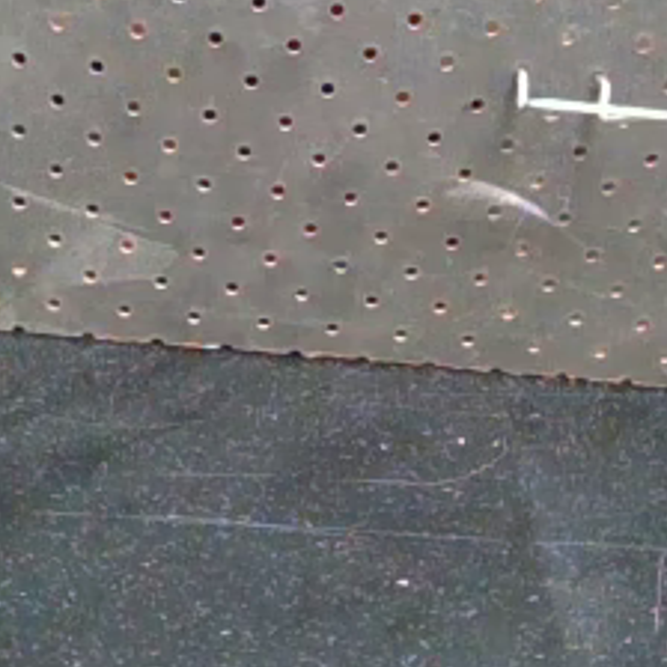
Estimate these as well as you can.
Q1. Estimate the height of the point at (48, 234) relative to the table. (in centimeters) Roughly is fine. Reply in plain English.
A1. Measured up from the table, the point at (48, 234) is at 4 cm.

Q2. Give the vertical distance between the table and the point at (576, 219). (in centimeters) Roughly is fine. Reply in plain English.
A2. Relative to the table, the height of the point at (576, 219) is 7 cm.

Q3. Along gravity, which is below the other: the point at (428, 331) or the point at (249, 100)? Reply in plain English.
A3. The one that's lower is the point at (428, 331).

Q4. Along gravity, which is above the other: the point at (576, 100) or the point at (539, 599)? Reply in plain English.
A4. Of the point at (576, 100) and the point at (539, 599), the point at (576, 100) is higher.

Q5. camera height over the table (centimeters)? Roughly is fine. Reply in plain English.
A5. The camera is 24 cm above the table.

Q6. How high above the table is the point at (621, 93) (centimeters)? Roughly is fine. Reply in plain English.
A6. The point at (621, 93) is 12 cm above the table.

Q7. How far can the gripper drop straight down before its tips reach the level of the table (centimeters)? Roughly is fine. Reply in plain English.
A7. To bring its tips level with the table, the hand must descend 16 cm.

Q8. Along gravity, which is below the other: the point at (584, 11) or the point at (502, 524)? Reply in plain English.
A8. The one that's lower is the point at (502, 524).

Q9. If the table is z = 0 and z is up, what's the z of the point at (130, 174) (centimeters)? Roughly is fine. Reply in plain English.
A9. Measured up from the table, the point at (130, 174) is at 7 cm.

